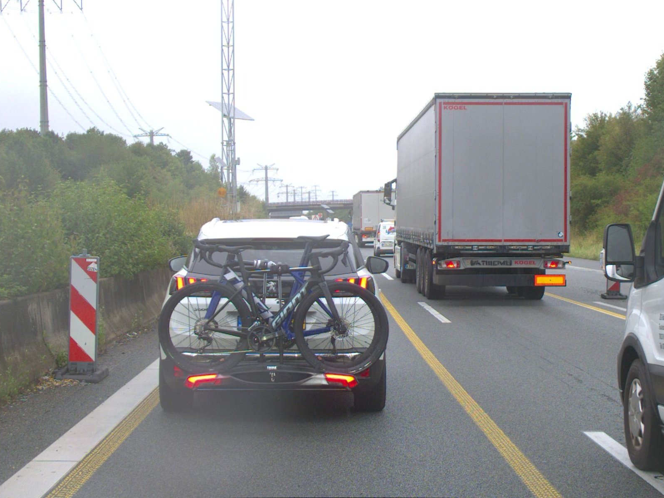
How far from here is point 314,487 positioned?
8.47 meters

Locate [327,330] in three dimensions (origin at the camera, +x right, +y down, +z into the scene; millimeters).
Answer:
(-33, 605, 10564)

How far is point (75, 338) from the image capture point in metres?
13.9

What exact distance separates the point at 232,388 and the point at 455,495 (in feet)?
7.74

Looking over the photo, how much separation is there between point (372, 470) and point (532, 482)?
100 centimetres

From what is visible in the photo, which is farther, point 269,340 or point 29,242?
point 29,242

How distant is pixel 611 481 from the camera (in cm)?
843

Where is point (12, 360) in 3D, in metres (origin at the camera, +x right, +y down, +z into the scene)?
(-2.82, 0.97, 12.54)

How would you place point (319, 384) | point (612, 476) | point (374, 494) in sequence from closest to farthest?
point (374, 494) → point (612, 476) → point (319, 384)

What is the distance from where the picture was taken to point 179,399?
11.1 m

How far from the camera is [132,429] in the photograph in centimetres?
1058

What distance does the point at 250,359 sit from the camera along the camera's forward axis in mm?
9955

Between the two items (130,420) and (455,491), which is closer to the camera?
(455,491)

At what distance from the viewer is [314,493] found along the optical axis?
26.7ft

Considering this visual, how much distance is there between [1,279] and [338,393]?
415cm

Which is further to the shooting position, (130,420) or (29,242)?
(29,242)

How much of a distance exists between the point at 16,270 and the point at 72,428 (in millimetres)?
3503

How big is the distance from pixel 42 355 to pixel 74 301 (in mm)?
2223

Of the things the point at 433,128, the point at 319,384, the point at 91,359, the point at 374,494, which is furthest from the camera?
the point at 433,128

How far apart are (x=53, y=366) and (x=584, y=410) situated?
506 centimetres

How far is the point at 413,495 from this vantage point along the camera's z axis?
26.2 ft

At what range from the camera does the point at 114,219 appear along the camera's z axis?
19306 millimetres

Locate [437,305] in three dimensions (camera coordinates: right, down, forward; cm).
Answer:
(197, 104, 2663)
